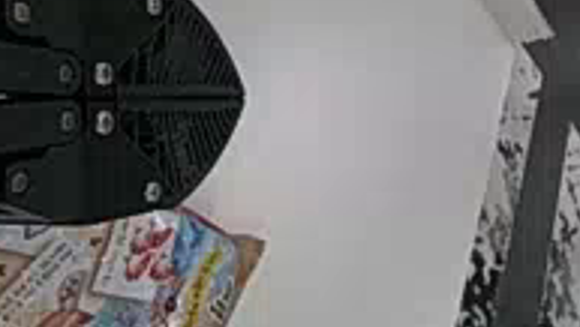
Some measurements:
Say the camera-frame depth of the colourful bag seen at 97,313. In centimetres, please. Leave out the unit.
28.5
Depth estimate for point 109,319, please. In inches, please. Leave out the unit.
11.4
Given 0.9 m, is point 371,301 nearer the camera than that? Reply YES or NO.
YES
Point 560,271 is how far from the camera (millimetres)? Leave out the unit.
2484
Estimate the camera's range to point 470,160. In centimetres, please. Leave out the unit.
58.1
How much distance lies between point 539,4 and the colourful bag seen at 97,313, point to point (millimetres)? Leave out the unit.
2613
